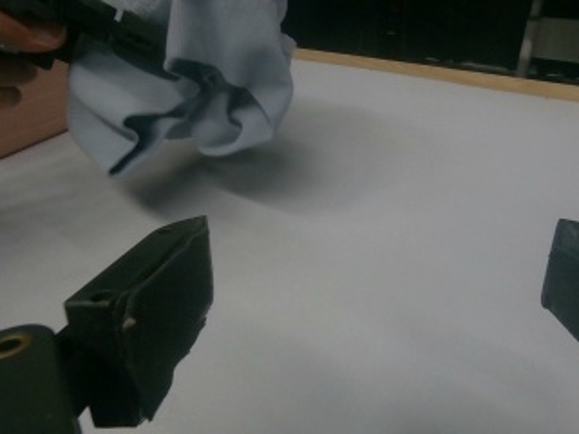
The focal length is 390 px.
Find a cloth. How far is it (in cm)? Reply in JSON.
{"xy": [136, 109], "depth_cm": 22.8}
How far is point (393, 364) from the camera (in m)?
0.183
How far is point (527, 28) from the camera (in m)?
1.494
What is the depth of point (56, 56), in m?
0.235
